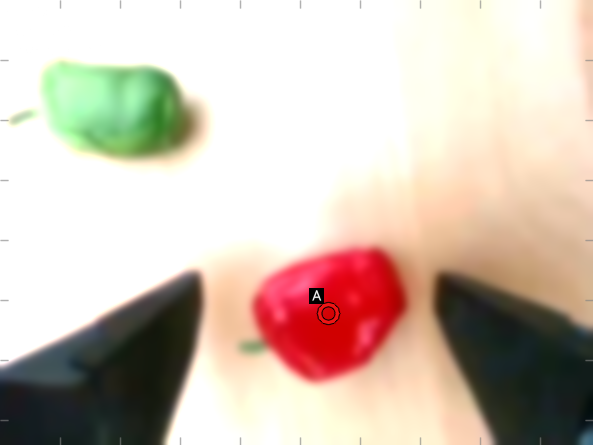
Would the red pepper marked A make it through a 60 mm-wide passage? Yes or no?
Yes
